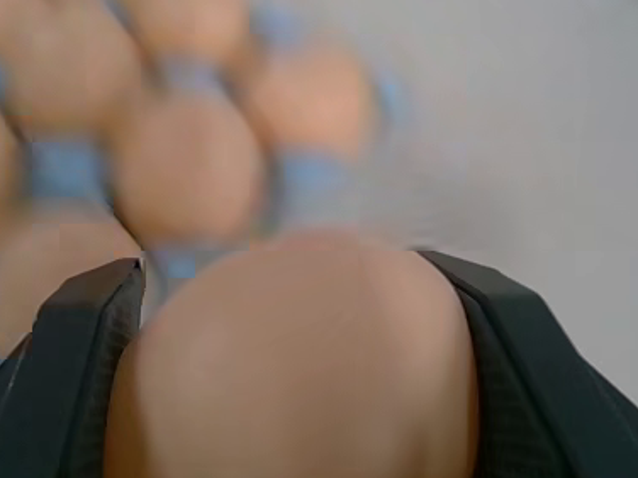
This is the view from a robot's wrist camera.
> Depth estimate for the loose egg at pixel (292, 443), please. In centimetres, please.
It's about 7 cm away.
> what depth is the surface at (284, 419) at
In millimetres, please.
Around 68 mm.
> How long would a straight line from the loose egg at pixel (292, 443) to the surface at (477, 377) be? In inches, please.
About 1 in apart.
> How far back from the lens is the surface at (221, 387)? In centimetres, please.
About 7 cm from the camera.
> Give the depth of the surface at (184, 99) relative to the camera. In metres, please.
Its depth is about 0.18 m.
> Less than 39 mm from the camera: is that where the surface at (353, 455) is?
No.
